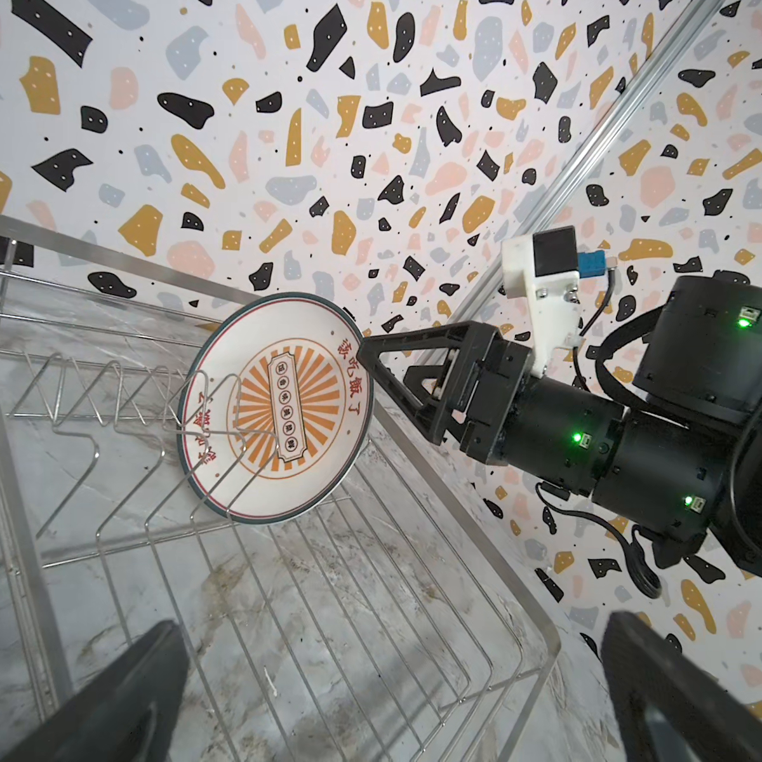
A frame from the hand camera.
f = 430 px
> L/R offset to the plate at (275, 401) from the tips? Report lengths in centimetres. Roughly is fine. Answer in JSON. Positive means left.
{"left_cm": 9}
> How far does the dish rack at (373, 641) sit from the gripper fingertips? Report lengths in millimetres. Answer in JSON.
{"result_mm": 307}
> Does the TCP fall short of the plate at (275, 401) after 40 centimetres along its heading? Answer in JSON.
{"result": false}
